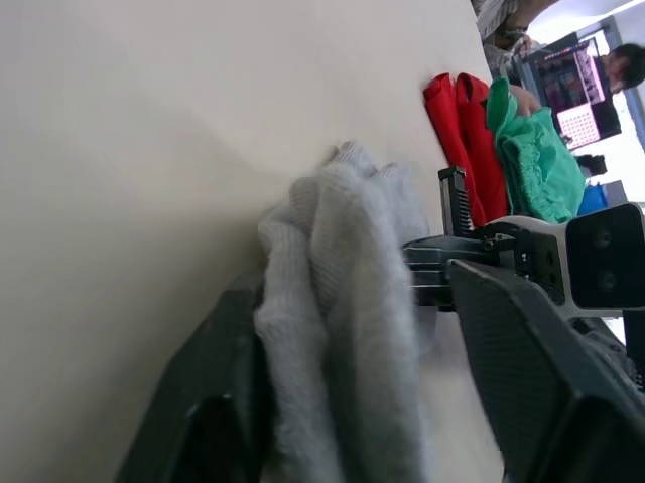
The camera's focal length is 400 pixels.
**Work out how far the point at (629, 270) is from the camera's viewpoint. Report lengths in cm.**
17.3 centimetres

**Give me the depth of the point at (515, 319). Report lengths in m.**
0.066 metres

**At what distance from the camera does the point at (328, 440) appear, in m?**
0.066 metres

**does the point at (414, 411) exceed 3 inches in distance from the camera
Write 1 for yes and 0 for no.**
0

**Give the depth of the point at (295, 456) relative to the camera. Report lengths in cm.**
6.3 centimetres

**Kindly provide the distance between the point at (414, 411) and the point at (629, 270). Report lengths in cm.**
16.4 centimetres

